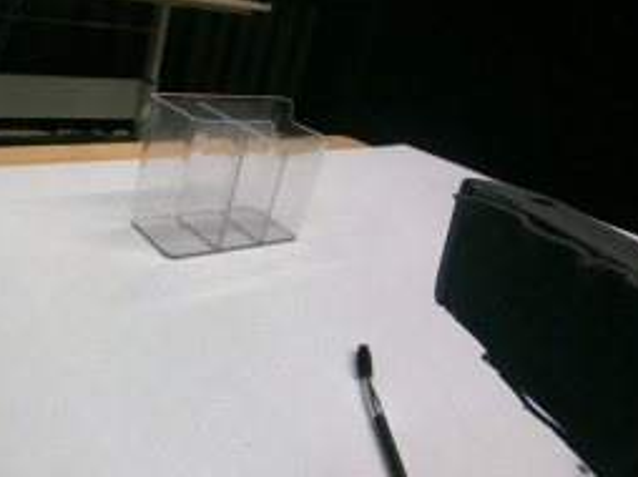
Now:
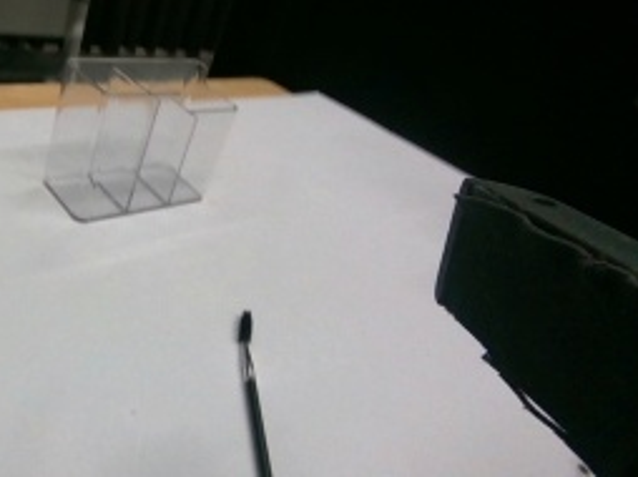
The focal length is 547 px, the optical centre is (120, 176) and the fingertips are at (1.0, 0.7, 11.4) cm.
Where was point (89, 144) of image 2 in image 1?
[174, 190]
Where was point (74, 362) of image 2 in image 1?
[175, 392]
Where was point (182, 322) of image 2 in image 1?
[290, 356]
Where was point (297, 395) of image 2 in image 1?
[436, 434]
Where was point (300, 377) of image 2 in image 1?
[435, 416]
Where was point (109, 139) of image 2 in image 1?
[194, 185]
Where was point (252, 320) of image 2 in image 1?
[371, 354]
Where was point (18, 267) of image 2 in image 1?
[110, 300]
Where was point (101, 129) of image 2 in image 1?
[186, 177]
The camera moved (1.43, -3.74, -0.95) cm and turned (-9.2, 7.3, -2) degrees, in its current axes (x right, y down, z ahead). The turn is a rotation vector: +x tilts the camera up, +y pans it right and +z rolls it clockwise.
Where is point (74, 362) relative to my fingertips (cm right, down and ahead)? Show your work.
Match in image 1: (175, 392)
Lens distortion: small
Corrected for the turn = (175, 392) rotated by (9.2, -7.3, 2) degrees = (98, 296)
Disparity in y = 296 - 362 = -66 px
Pixels from centre = 296 - 176 = 120 px
Depth = (focal length * move down - pixels from centre * move ahead) / disparity = (547 * (-3.74) - 120 * (-0.95)) / (-66) = (-2045.78 - (-114)) / (-66) = -1931.78 / (-66) = 29.3 cm
Right of the camera = (x - centre x) * depth / focal length = (74 - 120) * 29.3 / 547 = -2.5 cm
Down from the camera = (y - centre y) * depth / focal length = (362 - 176) * 29.3 / 547 = 10.0 cm
Offset = (right, down, depth) - fingertips = (-2.5, 10.0, 29.3) - (1.0, 0.7, 11.4) = (-3.5, 9.3, 17.9) cm
Between the fingers? no
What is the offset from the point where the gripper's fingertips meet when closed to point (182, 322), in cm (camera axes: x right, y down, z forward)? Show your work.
Match in image 1: (290, 356)
Lens distortion: small
Corrected for the turn = (290, 356) rotated by (9.2, -7.3, 2) degrees = (207, 263)
Disparity in y = 263 - 322 = -59 px
Pixels from centre = 263 - 176 = 87 px
Depth = (focal length * move down - pixels from centre * move ahead) / disparity = (547 * (-3.74) - 87 * (-0.95)) / (-59) = (-2045.78 - (-82.65)) / (-59) = -1963.13 / (-59) = 33.3 cm
Right of the camera = (x - centre x) * depth / focal length = (182 - 120) * 33.3 / 547 = 3.8 cm
Down from the camera = (y - centre y) * depth / focal length = (322 - 176) * 33.3 / 547 = 8.9 cm
Offset = (right, down, depth) - fingertips = (3.8, 8.9, 33.3) - (1.0, 0.7, 11.4) = (2.8, 8.2, 21.9) cm
Between the fingers? no
